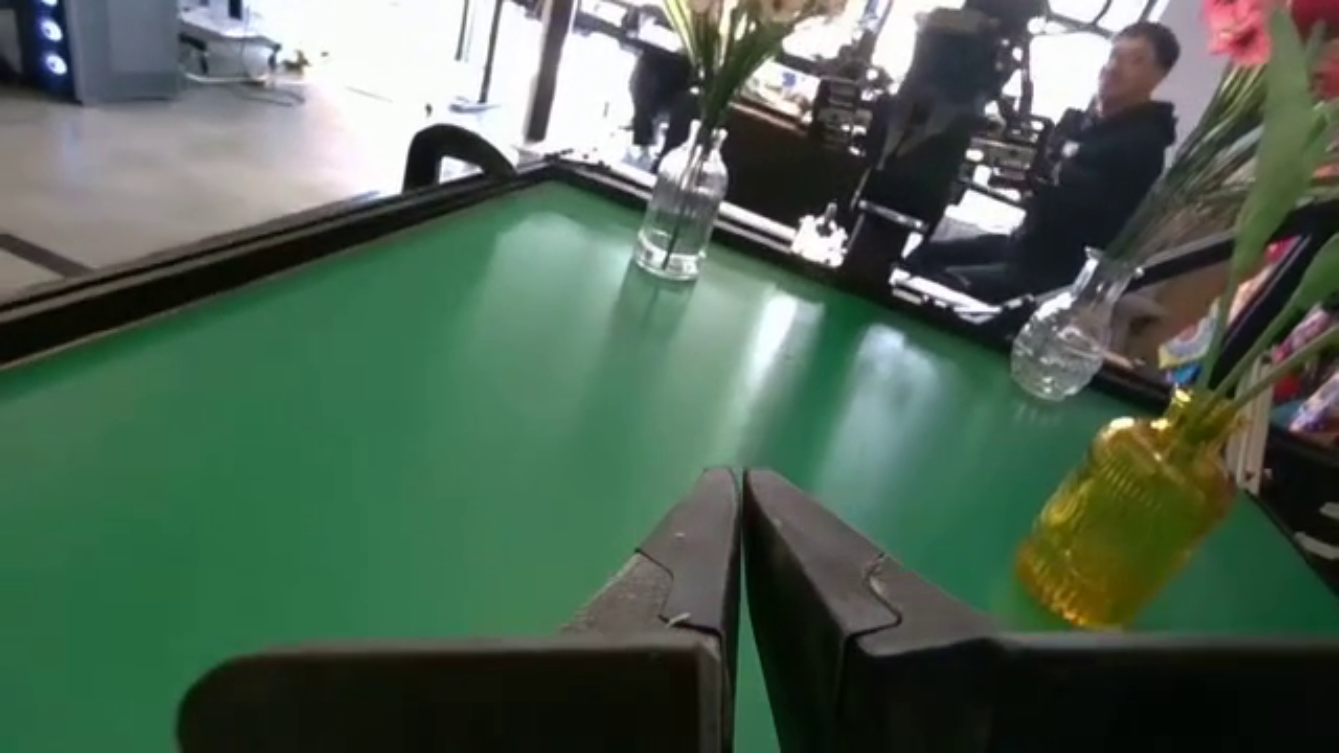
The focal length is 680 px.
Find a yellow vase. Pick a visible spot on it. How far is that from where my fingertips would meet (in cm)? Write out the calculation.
Where the fingertips would meet: pixel (739, 501), depth ~ 11.0 cm
Yellow vase: pixel (1137, 505), depth ~ 32.9 cm
Ahead = object depth - fingertip depth = 32.9 - 11.0 = 21.9 cm
Right of the fingertips ~ 21.6 cm
Down from the fingertips ~ 4.1 cm
Distance = sqrt(ahead**2 + right**2 + down**2) = sqrt(21.9**2 + 21.6**2 + 4.1**2) = 31.0 cm
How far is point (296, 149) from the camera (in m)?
2.943
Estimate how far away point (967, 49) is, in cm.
50.8
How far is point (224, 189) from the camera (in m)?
2.411
